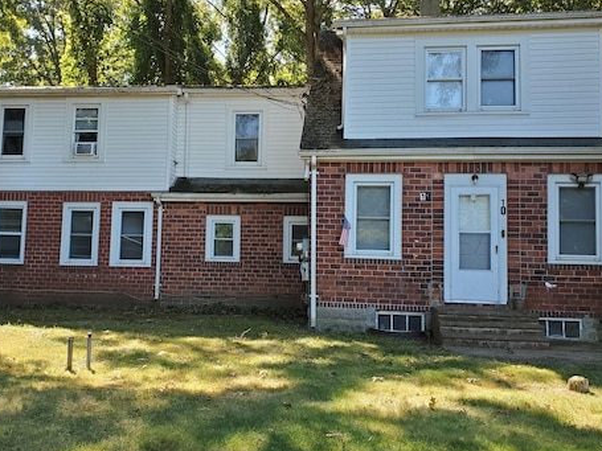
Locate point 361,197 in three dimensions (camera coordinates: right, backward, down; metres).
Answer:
(1.11, -10.19, -0.51)

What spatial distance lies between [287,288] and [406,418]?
8.37 m

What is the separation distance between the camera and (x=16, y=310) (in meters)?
12.5

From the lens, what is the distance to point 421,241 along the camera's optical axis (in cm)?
992

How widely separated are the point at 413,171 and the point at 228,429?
22.2 feet

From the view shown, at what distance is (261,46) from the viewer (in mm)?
24142

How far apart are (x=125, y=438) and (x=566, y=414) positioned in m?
3.74

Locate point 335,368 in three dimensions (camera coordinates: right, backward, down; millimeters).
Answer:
(408, -6719, 1710)

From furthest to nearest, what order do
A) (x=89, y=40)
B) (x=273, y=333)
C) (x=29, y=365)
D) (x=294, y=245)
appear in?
1. (x=89, y=40)
2. (x=294, y=245)
3. (x=273, y=333)
4. (x=29, y=365)

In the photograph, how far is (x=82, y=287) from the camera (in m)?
13.4

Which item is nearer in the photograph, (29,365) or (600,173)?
(29,365)

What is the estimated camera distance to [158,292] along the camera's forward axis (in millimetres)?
13141

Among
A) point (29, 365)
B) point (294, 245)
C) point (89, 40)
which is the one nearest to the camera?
point (29, 365)

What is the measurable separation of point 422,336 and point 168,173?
7.36 m

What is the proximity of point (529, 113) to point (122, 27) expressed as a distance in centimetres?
1314

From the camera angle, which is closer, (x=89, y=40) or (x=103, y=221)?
(x=103, y=221)

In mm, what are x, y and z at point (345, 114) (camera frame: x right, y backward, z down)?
(857, -10588, -2131)

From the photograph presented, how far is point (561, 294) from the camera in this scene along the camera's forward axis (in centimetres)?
961

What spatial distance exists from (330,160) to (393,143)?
123 cm

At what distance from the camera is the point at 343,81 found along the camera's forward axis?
11143 mm

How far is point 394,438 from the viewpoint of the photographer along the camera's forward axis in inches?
166

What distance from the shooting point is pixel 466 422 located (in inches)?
184

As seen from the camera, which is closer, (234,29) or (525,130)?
(525,130)
